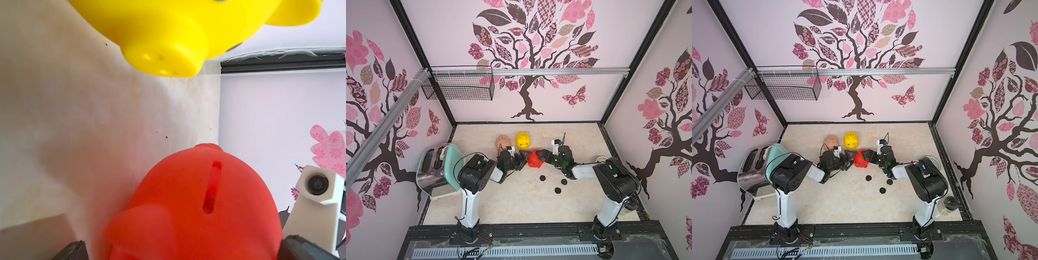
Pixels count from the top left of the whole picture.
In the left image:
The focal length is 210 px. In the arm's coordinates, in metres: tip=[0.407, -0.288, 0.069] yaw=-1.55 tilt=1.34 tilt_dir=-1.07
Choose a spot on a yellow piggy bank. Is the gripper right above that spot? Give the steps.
Yellow piggy bank: pixel (154, 7)
Where the gripper would land: (180, 253)
Gap right in the picture ≈ -0.034 m
Gap up in the picture ≈ 0.087 m
Picture right, in the arm's axes = (cos(yaw), sin(yaw)) = (cos(-1.55), sin(-1.55)) = (0.021, -1.000)
Picture up, in the arm's axes = (-sin(yaw), cos(yaw)) = (1.000, 0.021)
Move = gap right · picture right + gap up · picture up = -0.034 · (0.021, -1.000) + 0.087 · (1.000, 0.021) = (0.086, 0.036) m
Goal = tip + move = (0.407, -0.288) + (0.086, 0.036) = (0.493, -0.252) m
Distance to move = √(0.086² + 0.036²) = 0.093 m
Lined up (within 0.02 m)? 0.093 ≥ 0.02, so no
